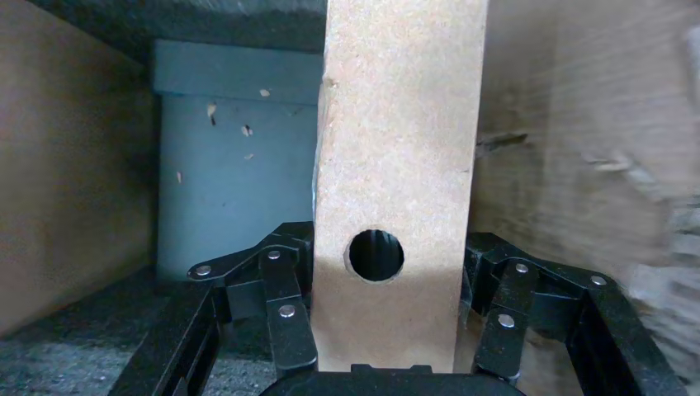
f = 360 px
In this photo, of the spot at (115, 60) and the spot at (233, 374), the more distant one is the spot at (115, 60).
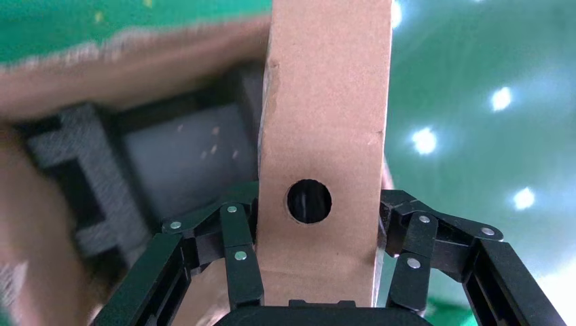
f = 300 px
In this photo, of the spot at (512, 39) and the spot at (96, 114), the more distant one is the spot at (512, 39).
